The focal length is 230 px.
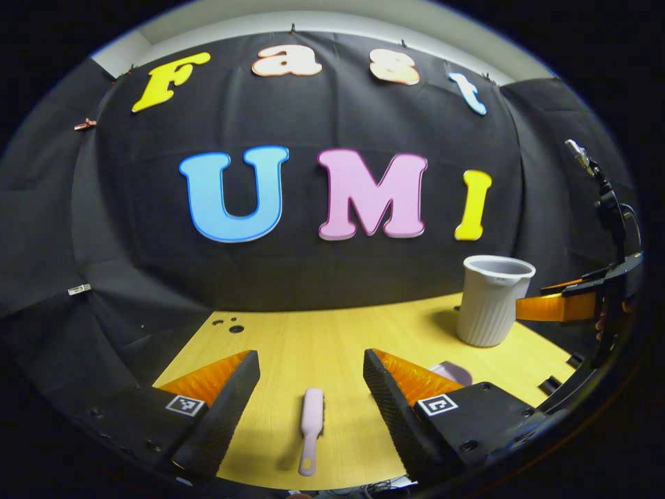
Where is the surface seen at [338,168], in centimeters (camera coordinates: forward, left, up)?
(59.4, -2.2, 26.3)

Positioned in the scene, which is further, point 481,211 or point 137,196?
point 481,211

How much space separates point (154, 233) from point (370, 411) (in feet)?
2.71

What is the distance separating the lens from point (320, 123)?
54.1cm

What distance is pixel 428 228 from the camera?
69.6cm

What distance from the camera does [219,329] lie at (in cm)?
60.9

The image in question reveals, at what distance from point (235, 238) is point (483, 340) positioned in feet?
2.56

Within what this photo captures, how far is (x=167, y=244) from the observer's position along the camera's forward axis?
57.9 centimetres

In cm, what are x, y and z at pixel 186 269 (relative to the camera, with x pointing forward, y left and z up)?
(62.0, 48.3, -7.7)

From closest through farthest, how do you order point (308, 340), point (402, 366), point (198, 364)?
point (402, 366) → point (198, 364) → point (308, 340)

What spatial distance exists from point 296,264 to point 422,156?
567 millimetres

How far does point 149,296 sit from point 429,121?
1205mm

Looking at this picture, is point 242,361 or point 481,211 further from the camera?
point 481,211

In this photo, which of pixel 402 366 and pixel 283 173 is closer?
pixel 402 366

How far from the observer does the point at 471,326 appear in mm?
480

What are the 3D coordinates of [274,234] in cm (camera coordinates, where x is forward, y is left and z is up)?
(63.4, 16.9, 5.0)

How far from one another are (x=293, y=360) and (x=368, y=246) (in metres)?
0.44

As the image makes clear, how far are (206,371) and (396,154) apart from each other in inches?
27.84

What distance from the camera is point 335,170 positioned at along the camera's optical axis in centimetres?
59.5

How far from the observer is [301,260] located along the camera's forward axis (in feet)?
2.21

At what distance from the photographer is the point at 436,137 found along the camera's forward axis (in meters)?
0.60

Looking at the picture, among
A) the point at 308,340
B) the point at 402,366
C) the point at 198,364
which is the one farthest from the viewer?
the point at 308,340

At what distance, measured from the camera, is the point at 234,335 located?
1.928ft
